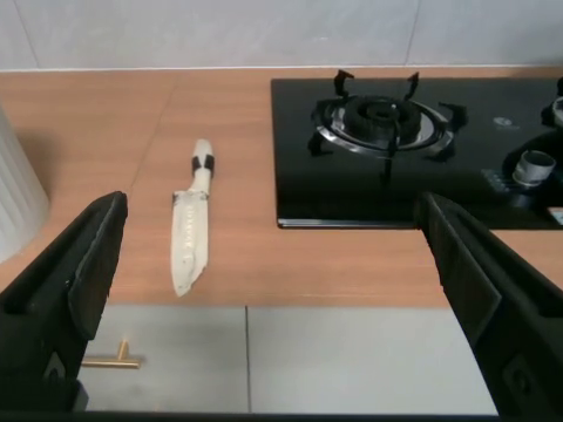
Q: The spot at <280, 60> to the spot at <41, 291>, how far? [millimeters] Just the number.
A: 800
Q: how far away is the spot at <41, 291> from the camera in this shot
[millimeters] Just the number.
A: 77
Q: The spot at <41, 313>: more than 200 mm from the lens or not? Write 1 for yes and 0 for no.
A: 0
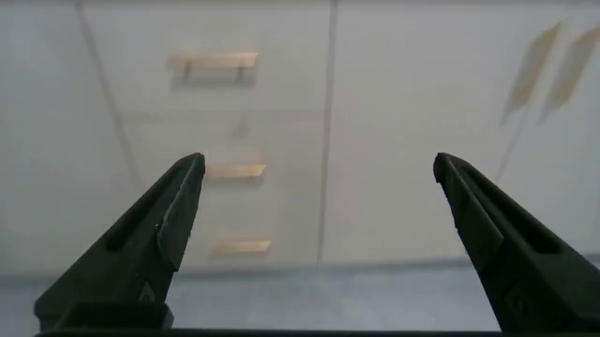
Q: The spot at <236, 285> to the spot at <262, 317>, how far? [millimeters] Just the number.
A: 121
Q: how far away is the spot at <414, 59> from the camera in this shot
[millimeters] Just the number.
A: 569
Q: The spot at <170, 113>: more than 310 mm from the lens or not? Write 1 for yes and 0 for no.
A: 1
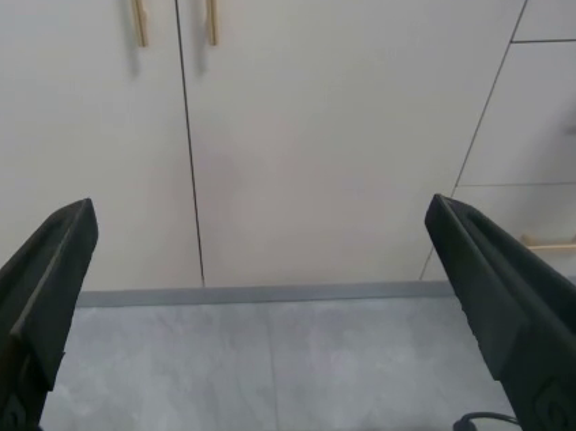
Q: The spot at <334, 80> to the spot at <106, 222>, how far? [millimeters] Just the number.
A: 408
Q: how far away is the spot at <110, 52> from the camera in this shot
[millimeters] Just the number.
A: 509
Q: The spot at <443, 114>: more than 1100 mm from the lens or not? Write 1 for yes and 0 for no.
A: 0
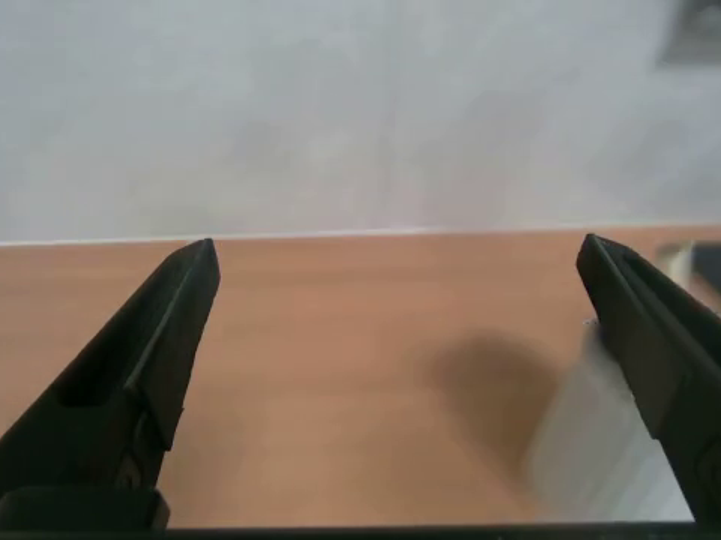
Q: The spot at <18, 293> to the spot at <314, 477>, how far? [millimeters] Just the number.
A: 505
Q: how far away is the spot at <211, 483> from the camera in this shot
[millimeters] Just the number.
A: 468
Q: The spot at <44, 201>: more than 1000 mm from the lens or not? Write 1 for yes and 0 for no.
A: 0
